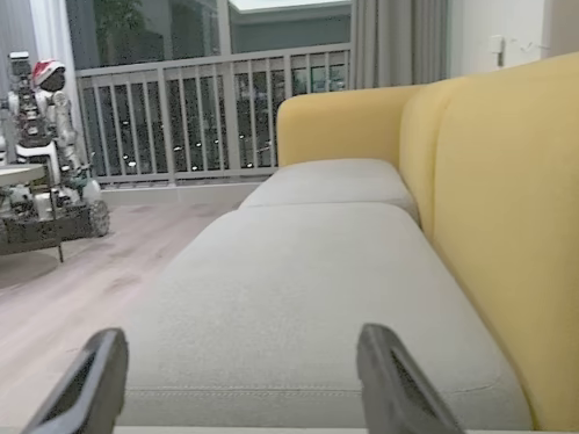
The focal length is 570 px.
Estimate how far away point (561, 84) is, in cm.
65.9
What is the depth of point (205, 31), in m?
4.014
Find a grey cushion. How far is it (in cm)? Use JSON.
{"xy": [245, 322], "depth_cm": 75.6}
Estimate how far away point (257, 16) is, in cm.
392.1
